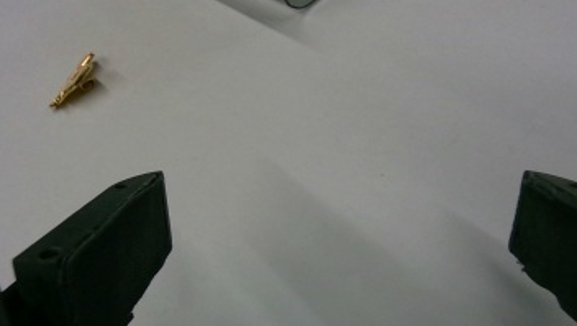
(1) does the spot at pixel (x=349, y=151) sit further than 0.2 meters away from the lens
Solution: No
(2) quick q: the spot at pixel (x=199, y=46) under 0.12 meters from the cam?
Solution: No
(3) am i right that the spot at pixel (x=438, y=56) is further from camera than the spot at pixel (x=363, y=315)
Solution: Yes
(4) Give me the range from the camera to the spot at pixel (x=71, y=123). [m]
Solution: 0.189 meters
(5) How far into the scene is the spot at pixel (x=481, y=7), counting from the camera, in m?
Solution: 0.163 meters
